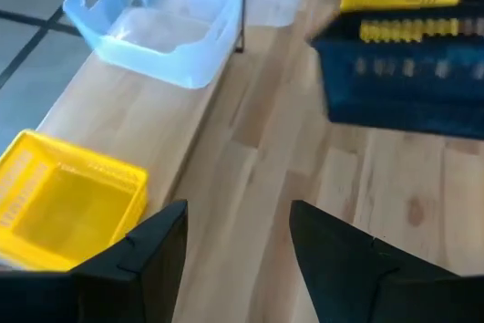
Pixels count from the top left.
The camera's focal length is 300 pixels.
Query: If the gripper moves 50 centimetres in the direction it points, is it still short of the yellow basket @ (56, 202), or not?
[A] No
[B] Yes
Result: A
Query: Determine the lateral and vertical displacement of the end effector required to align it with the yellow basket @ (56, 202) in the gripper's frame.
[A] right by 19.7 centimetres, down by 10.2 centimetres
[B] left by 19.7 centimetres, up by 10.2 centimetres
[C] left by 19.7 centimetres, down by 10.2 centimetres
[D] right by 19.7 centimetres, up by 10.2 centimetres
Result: C
